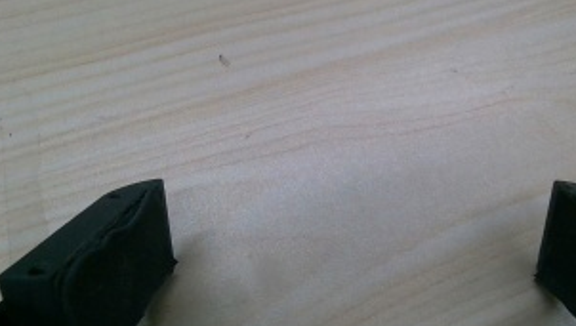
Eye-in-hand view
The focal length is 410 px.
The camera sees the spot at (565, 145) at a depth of 109 mm.
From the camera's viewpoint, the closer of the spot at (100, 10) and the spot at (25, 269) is the spot at (25, 269).
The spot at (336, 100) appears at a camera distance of 122 mm.
